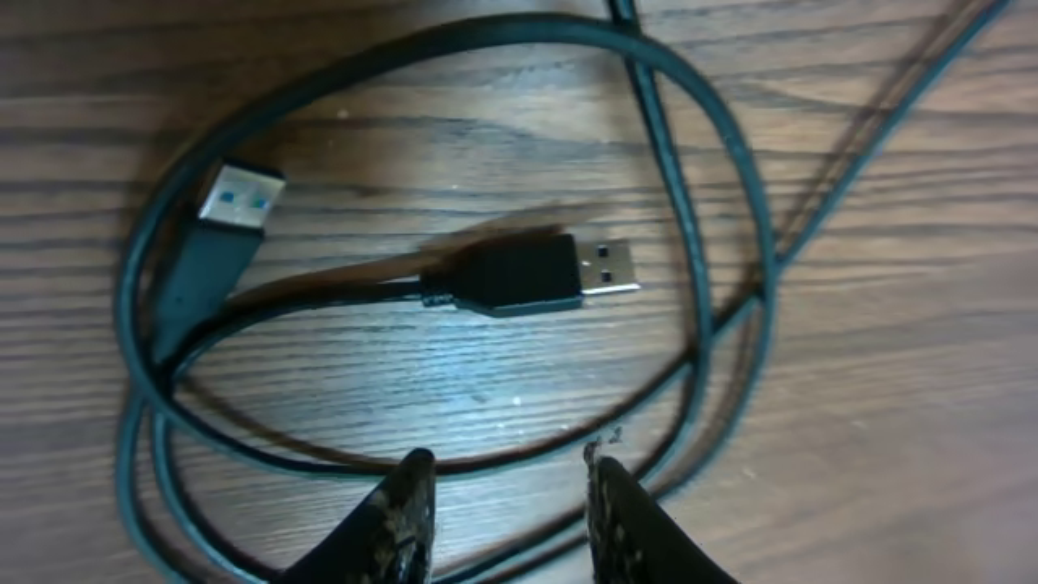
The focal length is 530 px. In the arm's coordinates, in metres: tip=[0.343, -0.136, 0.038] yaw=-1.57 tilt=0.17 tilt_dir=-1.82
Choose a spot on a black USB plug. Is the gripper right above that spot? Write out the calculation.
Black USB plug: at (521, 276)
Going straight down, the gripper lands at: (487, 336)
Offset right in the image: about 0.007 m
Offset up in the image: about 0.021 m
Image right, in the arm's axes = (cos(yaw), sin(yaw)) = (cos(-1.57), sin(-1.57)) = (0.001, -1.000)
Image up, in the arm's axes = (-sin(yaw), cos(yaw)) = (1.000, 0.001)
Move = offset right * image right + offset up * image up = 0.007 * (0.001, -1.000) + 0.021 * (1.000, 0.001) = (0.021, -0.007) m
Goal = tip + move = (0.343, -0.136) + (0.021, -0.007) = (0.364, -0.143) m
Distance to move = sqrt(0.021^2 + (-0.007)^2) = 0.022 m
Lined up (within 0.02 m)? 0.022 >= 0.02, so no
